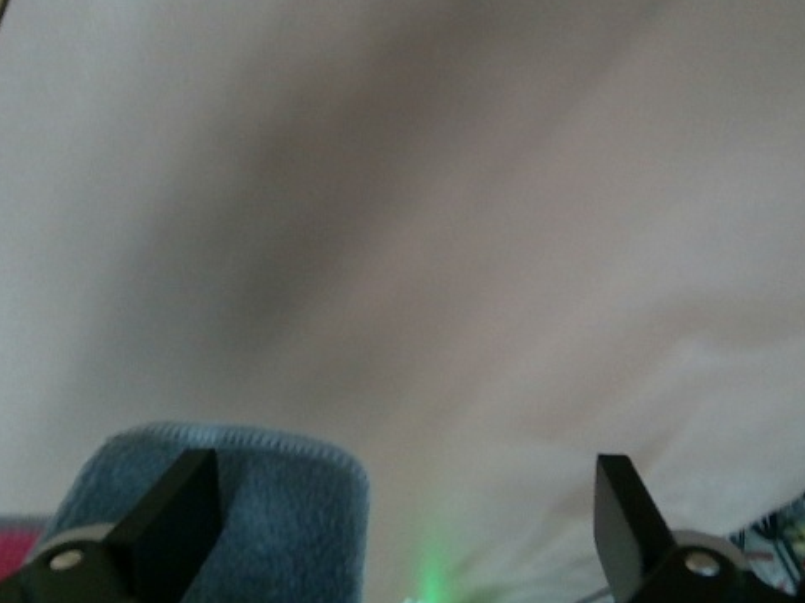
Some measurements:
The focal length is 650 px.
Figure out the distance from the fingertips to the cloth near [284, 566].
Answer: 3.7 centimetres
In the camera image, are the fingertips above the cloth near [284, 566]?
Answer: yes
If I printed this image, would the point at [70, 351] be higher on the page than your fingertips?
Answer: yes
